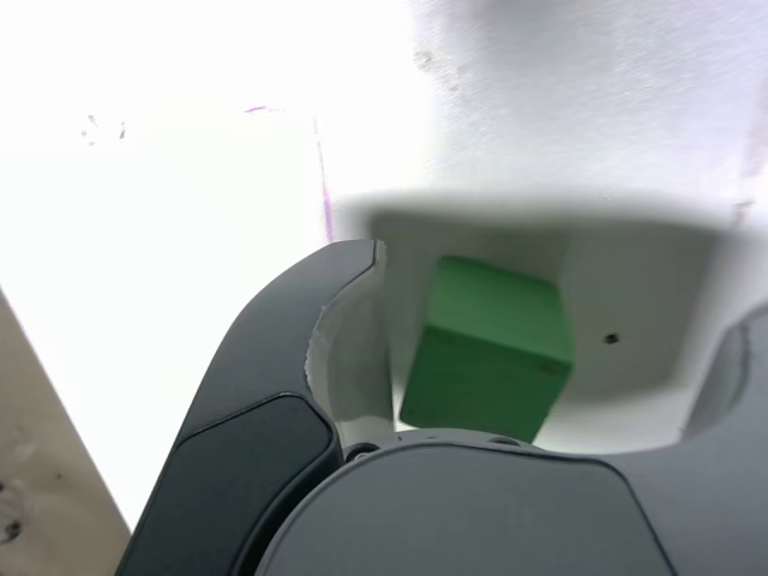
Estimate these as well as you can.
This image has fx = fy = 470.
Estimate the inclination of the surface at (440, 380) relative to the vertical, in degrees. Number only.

83

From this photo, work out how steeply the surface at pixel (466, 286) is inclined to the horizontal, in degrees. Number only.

87

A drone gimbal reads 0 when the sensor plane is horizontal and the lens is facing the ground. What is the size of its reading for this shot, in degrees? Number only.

34

